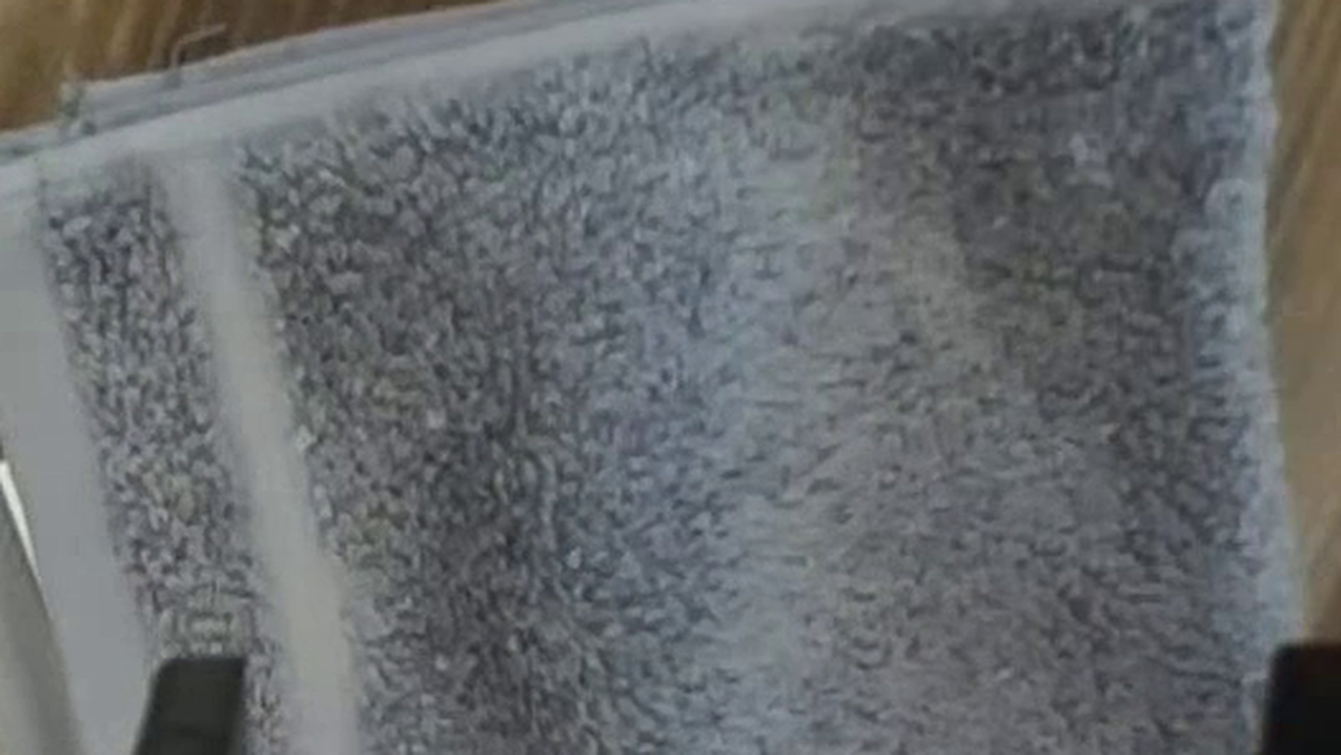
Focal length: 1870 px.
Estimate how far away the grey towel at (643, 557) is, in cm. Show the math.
Real span ≈ 17.2 cm
Edge pixels: (46, 607), (1281, 504)
Span in the image = √((1281 − 46)² + (607 − 504)²) = 1239 px
Depth = focal length × real span / span in the image = 1870 × 17.2 / 1239 = 26.0 cm
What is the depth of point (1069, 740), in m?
0.273
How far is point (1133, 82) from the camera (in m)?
0.236
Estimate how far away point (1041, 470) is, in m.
0.262
